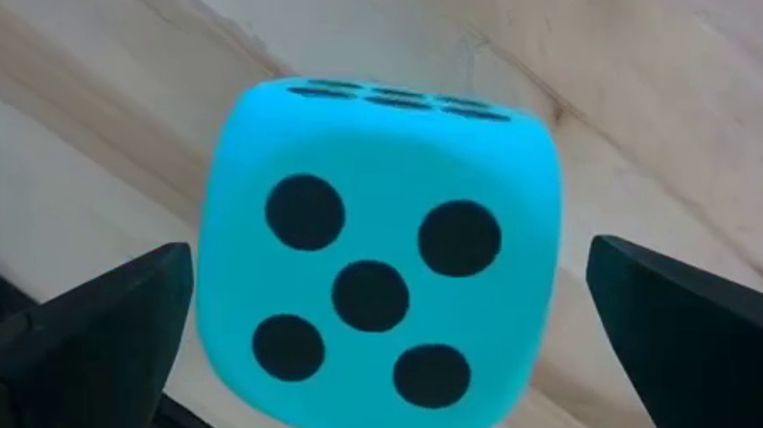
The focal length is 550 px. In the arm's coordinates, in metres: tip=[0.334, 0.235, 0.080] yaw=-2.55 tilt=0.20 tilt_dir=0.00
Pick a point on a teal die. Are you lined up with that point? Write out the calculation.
Teal die: at (378, 241)
Spot straight below the gripper: (408, 260)
Gap right in the image ≈ -0.006 m
Gap up in the image ≈ 0.004 m
Image right, in the arm's axes = (cos(yaw), sin(yaw)) = (cos(-2.55), sin(-2.55)) = (-0.830, -0.558)
Image up, in the arm's axes = (-sin(yaw), cos(yaw)) = (0.558, -0.830)
Move = gap right × image right + gap up × image up = -0.006 × (-0.830, -0.558) + 0.004 × (0.558, -0.830) = (0.007, 0.000) m
Goal = tip + move = (0.334, 0.235) + (0.007, 0.000) = (0.341, 0.235) m
Length of the move = √(0.007² + 0.000²) = 0.007 m
Lined up (within 0.02 m)? 0.007 < 0.02, so yes
